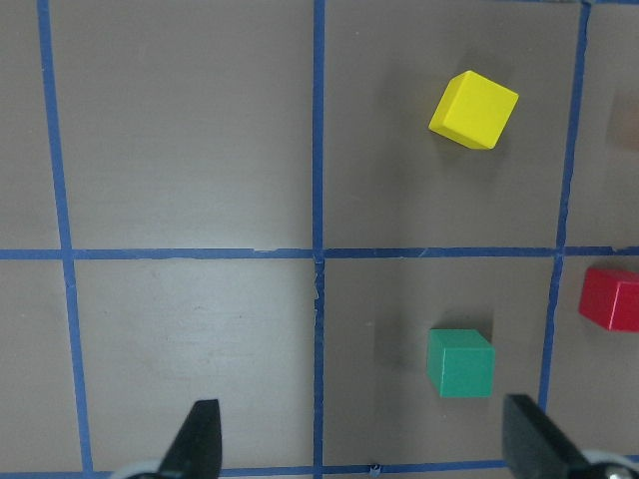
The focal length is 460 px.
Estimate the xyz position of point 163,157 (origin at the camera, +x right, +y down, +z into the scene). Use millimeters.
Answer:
(-146, -77, 425)

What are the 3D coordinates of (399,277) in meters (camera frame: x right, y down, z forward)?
(0.077, 0.036, 0.459)

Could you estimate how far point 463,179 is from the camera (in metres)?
0.444

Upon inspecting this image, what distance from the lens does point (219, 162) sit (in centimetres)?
42.9

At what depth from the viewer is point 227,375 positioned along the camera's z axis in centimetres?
46.9

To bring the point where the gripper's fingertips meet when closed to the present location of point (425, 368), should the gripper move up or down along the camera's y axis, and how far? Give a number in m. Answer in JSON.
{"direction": "down", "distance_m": 0.074}

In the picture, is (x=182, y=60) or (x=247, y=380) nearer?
(x=182, y=60)

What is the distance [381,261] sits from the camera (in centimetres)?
45.5

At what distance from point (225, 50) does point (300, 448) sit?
15.80 inches

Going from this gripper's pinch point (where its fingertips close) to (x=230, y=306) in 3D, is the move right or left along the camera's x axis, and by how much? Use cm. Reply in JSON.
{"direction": "left", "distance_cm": 10.3}

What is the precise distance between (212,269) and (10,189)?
196 mm

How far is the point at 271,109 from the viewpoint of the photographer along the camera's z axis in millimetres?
422

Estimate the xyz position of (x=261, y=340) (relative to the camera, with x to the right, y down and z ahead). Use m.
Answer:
(-0.061, 0.100, 0.464)

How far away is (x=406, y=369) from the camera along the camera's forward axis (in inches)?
18.83

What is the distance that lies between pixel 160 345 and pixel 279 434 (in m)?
0.154

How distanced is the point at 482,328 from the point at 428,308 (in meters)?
0.061

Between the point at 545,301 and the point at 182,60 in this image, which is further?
the point at 545,301

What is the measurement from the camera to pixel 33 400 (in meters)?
0.463

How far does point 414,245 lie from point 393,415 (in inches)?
7.20

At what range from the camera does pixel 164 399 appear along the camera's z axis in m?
0.471

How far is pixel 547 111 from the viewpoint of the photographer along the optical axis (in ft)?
1.429

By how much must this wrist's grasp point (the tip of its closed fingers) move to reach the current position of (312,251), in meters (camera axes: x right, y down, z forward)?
(-0.022, -0.047, 0.289)

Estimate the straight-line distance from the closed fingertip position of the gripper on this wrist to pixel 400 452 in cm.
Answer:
38.3

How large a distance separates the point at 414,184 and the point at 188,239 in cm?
22.2
